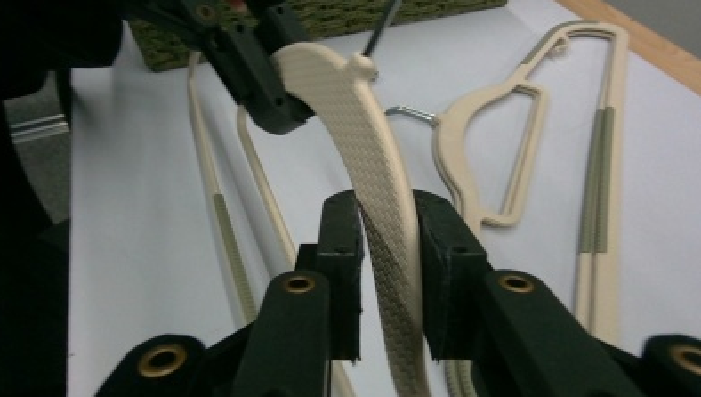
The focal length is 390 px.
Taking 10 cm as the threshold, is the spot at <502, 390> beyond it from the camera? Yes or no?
no
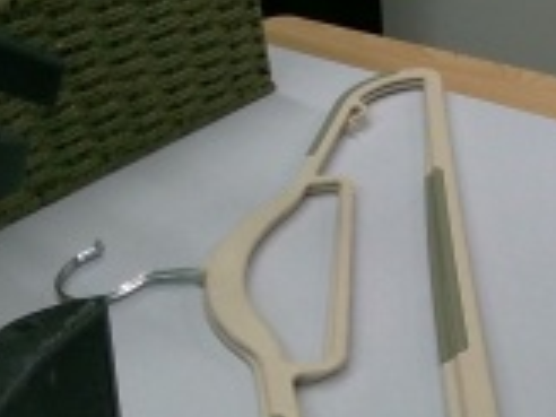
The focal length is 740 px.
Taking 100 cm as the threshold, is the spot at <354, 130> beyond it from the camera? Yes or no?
no
